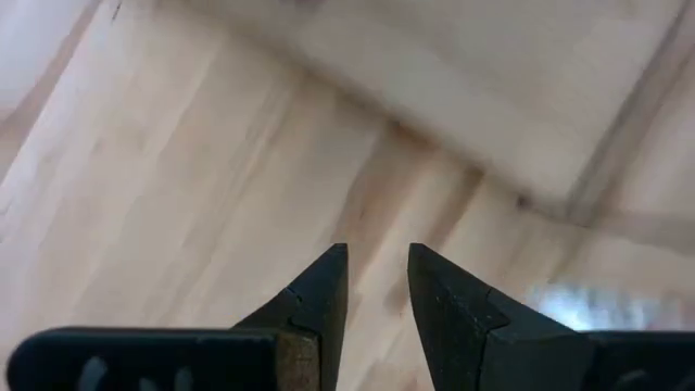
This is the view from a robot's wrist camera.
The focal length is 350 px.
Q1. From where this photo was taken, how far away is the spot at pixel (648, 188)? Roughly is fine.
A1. 281mm

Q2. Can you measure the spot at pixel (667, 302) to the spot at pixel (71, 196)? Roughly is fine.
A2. 480mm

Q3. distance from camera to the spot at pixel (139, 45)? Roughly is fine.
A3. 254mm

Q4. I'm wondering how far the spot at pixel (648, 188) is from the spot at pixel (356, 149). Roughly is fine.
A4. 239mm

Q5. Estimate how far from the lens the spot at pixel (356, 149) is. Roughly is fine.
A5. 268mm

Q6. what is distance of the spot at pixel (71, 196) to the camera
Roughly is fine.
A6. 260mm

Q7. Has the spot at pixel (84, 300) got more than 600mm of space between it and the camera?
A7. no

